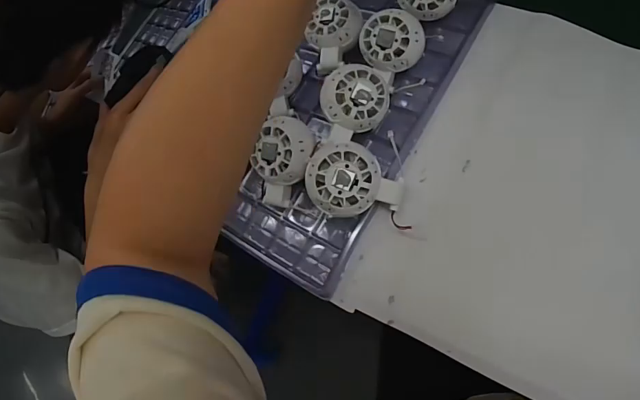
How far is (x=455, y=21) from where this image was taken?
410 millimetres

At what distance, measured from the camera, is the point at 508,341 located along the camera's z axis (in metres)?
0.302

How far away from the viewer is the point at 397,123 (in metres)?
0.396

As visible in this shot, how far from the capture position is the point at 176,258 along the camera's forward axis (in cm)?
23.6

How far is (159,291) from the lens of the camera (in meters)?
0.205

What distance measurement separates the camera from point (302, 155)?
0.379 metres

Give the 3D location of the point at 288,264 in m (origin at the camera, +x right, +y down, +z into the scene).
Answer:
(-0.030, 0.060, 0.395)

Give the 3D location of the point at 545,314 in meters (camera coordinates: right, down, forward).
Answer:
(0.176, 0.092, 0.292)

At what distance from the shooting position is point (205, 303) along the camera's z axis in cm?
21.9

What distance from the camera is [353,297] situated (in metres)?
0.371

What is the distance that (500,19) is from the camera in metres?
0.388
